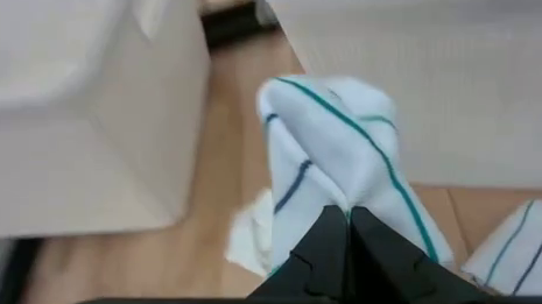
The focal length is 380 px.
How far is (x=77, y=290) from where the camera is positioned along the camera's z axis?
0.407 m

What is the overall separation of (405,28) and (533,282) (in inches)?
8.01

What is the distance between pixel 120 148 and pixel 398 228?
8.76 inches

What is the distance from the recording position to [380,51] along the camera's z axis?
203mm

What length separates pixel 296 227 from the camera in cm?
11.9

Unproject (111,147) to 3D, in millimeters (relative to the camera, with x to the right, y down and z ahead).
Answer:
(-108, -3, 270)

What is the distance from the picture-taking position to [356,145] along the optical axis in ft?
0.383

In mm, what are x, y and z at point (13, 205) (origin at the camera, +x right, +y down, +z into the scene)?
(-217, 46, 342)

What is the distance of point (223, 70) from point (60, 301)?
332 millimetres

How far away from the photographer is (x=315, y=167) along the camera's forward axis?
11.7 cm

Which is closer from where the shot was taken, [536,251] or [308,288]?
[308,288]

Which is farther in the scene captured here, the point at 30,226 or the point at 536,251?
the point at 30,226

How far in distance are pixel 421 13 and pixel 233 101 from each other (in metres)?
0.338

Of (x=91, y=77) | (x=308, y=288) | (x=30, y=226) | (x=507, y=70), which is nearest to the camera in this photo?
(x=308, y=288)

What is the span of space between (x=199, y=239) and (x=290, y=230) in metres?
0.289

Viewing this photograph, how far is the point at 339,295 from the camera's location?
2.37 inches

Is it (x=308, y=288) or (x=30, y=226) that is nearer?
(x=308, y=288)

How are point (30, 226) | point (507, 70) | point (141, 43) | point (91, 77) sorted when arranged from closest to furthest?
point (507, 70) → point (91, 77) → point (141, 43) → point (30, 226)

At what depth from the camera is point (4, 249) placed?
44.2cm

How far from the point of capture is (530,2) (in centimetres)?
15.4

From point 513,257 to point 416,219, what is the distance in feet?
0.662

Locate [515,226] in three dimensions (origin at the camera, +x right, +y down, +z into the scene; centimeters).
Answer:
(18.7, 5.7, 26.7)

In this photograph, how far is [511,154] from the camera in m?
0.255
